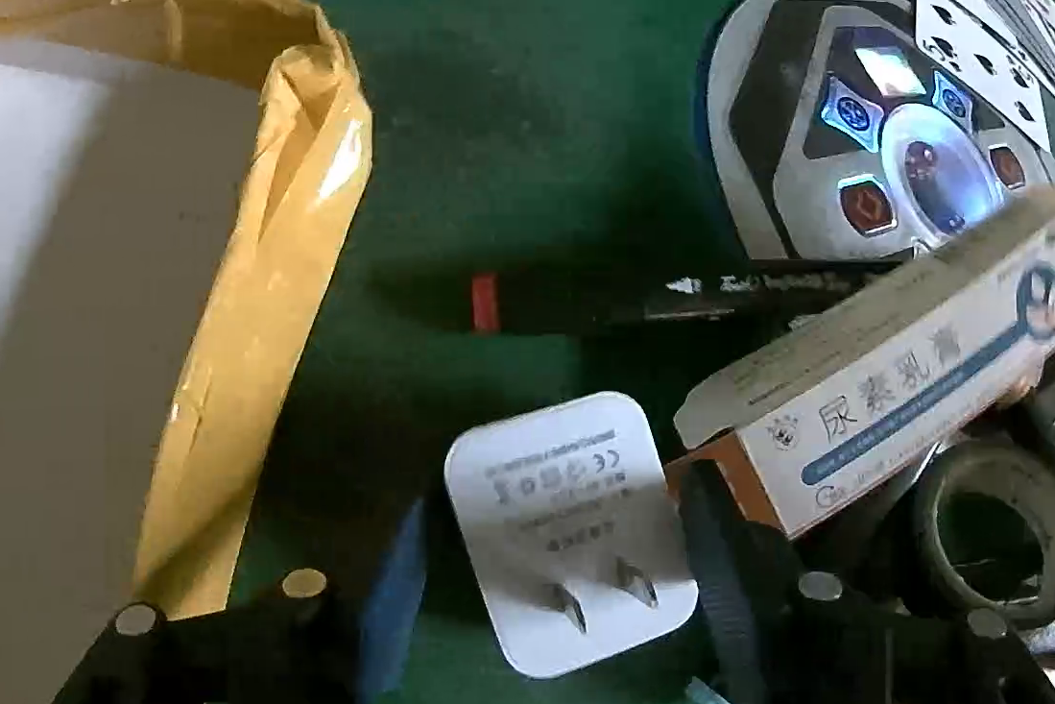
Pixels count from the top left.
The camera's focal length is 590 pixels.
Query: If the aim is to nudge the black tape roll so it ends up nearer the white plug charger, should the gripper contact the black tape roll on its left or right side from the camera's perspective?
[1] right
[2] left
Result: [1] right
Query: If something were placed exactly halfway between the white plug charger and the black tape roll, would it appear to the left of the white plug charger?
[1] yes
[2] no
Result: [2] no
